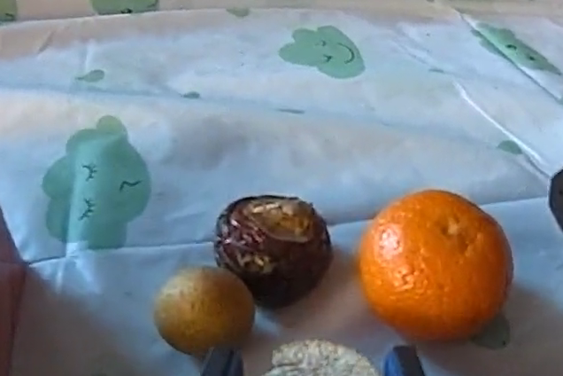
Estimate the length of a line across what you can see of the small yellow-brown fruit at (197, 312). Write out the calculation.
True size ~ 2.7 cm
Endpoints: (153, 312), (255, 312)
Size in pixels = 255 - 153 = 102 px
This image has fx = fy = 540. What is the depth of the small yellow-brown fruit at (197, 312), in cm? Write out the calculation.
Distance from the camera = focal length * true size / size in pixels = 540 * 2.7 / 102 = 14.3 cm
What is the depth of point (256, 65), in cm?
26.7
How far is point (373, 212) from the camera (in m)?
0.196
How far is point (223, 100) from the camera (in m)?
0.239
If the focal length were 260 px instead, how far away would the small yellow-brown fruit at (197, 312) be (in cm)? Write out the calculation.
Distance from the camera = focal length * true size / size in pixels = 260 * 2.7 / 102 = 6.9 cm
